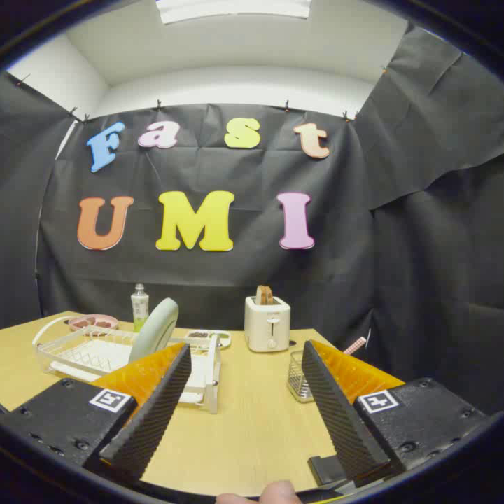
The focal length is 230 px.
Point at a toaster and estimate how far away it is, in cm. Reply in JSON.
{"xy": [268, 317], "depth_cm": 63.5}
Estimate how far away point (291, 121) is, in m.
1.09
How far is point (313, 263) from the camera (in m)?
1.03
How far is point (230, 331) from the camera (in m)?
0.86
